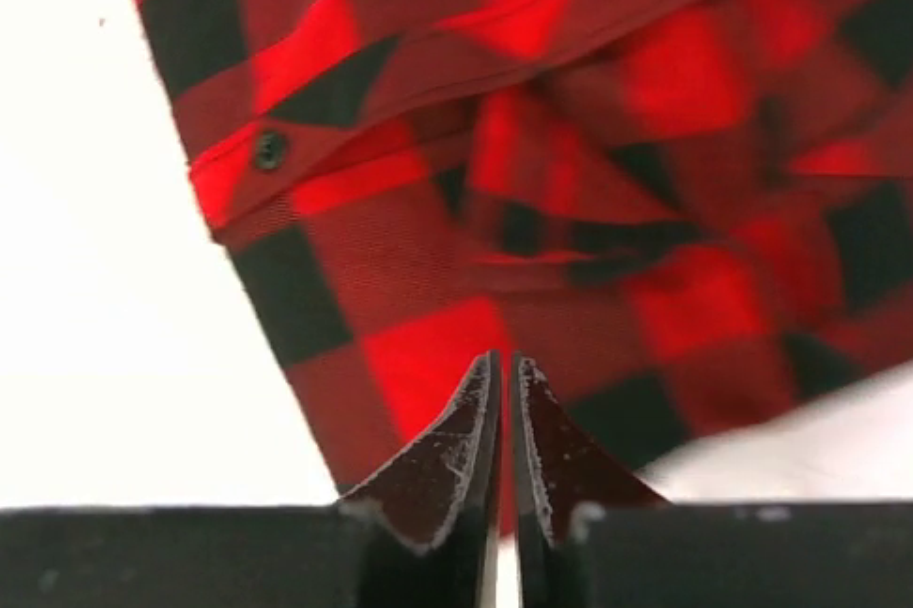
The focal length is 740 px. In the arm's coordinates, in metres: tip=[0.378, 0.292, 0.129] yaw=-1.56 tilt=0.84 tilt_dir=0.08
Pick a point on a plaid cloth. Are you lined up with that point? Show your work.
Plaid cloth: pixel (720, 119)
Where the gripper would land, going straight down: (526, 340)
Offset right in the image ≈ 0.057 m
Offset up in the image ≈ 0.064 m
Image right, in the arm's axes = (cos(yaw), sin(yaw)) = (cos(-1.56), sin(-1.56)) = (0.011, -1.000)
Image up, in the arm's axes = (-sin(yaw), cos(yaw)) = (1.000, 0.011)
Move = offset right × image right + offset up × image up = 0.057 × (0.011, -1.000) + 0.064 × (1.000, 0.011) = (0.065, -0.056) m
Goal = tip + move = (0.378, 0.292) + (0.065, -0.056) = (0.443, 0.236) m
Length of the move = √(0.065² + (-0.056)²) = 0.086 m
Lined up (within 0.02 m)? 0.086 ≥ 0.02, so no
